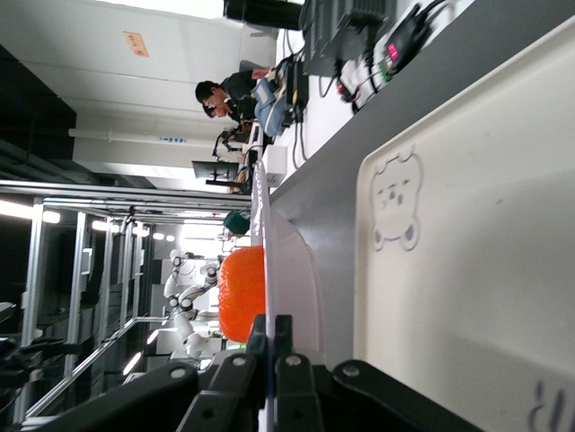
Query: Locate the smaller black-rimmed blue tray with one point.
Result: No smaller black-rimmed blue tray in view, so I can't say.
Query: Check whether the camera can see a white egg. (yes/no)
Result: no
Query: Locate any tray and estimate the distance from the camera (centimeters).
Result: (477, 271), 23.4 centimeters
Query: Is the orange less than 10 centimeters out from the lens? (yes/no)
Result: no
